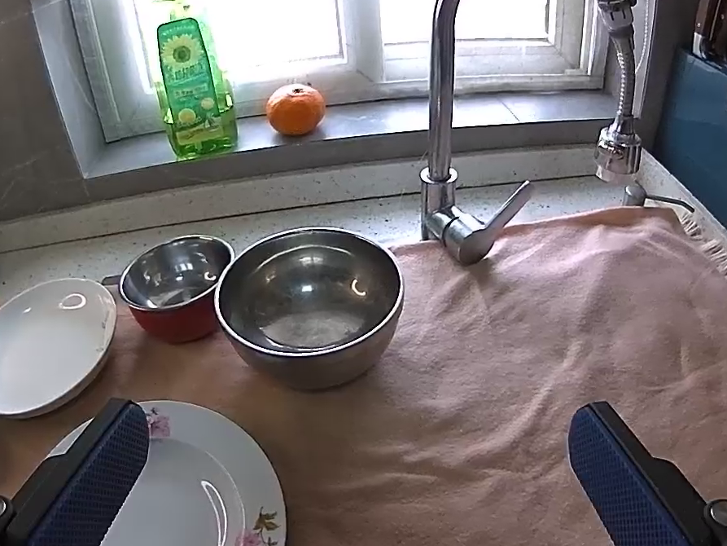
If we want the green dish soap bottle located at (x=193, y=94) and the faucet located at (x=465, y=237) less likely to touch, which way should the faucet located at (x=465, y=237) be nudged sideways in the picture, right or left?
Answer:
right
If the green dish soap bottle located at (x=193, y=94) and the faucet located at (x=465, y=237) swapped places, on which side of the green dish soap bottle located at (x=193, y=94) would the faucet located at (x=465, y=237) then be in the image, right or left?
Answer:
left
Cropping away the upper part of the picture bit by bit, which of the faucet located at (x=465, y=237) or the green dish soap bottle located at (x=193, y=94) is the last to remain?
Answer:
the faucet
